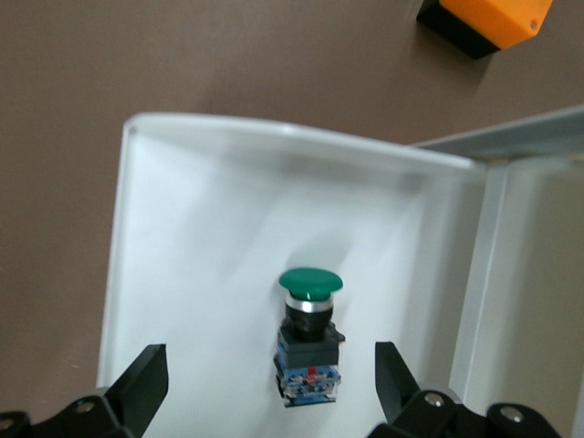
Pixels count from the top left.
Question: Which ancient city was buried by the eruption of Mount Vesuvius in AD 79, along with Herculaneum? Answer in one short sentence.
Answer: The city of Pompeii was buried by the eruption.

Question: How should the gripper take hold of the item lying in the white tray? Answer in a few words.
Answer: Gently, by its sides

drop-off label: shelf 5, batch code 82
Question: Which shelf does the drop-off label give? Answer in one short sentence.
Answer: The label gives shelf 5.

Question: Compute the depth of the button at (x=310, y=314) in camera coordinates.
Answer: 216 mm

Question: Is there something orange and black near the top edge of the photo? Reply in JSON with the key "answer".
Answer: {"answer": "yes"}

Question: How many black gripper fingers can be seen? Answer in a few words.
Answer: Two fingers

